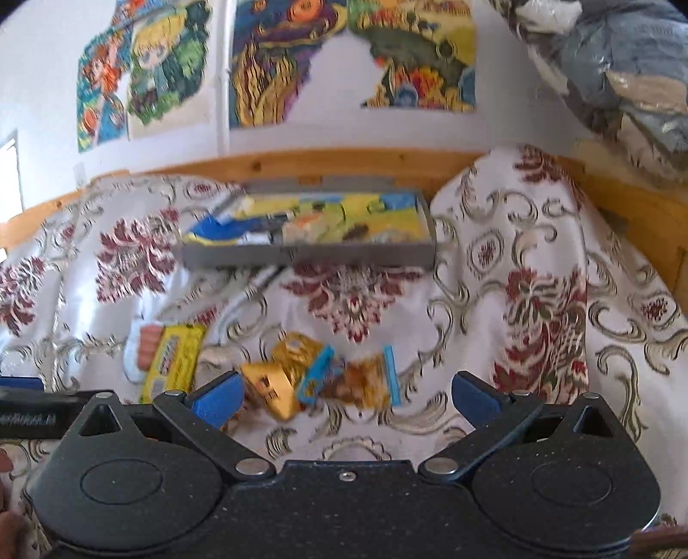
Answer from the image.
Q1. Measure how much further back the grey tray @ (309,254) is relative to the yellow bar @ (173,363). Round it.
A1. about 10 centimetres

Q2. Measure how much further back the spot at pixel (331,65) is relative to the gold packet @ (279,379). Round it.
A2. about 27 centimetres

Q3. Measure how much further back the wooden rail @ (327,161) is relative to the blue-edged packet @ (356,379). Round it.
A3. about 28 centimetres

Q4. Measure how much further back the hump @ (528,241) is relative to the spot at pixel (230,448). Round it.
A4. about 25 centimetres

Q5. What is the depth separation between the spot at pixel (509,303) and the spot at pixel (382,161), the farther of the two? Round it.
A5. about 28 centimetres

